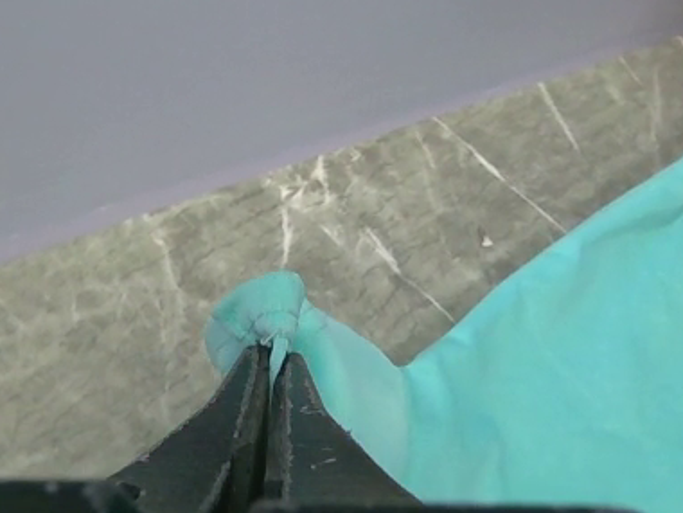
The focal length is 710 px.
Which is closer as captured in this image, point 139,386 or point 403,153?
point 139,386

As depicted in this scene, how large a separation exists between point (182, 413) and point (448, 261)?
0.162m

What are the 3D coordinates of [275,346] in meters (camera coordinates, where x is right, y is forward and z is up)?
(-0.014, 0.145, -0.019)

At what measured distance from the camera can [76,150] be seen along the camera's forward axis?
320mm

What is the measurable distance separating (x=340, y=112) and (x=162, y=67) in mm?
123

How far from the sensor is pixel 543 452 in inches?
12.39

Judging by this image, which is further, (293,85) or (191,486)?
(293,85)

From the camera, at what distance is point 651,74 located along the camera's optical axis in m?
0.518

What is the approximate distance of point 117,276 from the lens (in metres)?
0.336

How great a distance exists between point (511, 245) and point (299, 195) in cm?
12.1

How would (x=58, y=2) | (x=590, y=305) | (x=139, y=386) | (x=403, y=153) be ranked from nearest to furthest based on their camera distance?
(x=58, y=2)
(x=139, y=386)
(x=590, y=305)
(x=403, y=153)

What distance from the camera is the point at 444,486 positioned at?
11.60 inches

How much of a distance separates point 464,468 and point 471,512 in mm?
284

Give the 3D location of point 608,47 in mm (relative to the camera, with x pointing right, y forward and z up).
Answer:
(193, 525, 151)

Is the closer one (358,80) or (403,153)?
(358,80)

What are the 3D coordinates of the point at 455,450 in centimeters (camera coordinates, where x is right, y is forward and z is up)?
(4.9, 30.6, -8.5)

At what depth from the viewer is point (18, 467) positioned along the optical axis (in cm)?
27.4

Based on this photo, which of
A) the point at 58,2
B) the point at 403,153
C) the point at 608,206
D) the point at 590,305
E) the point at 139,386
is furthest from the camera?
the point at 403,153

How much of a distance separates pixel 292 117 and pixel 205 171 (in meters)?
0.056

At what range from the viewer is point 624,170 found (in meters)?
0.451

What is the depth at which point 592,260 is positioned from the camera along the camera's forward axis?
1.225ft

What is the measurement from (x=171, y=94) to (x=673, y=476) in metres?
0.289

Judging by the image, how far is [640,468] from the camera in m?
0.320
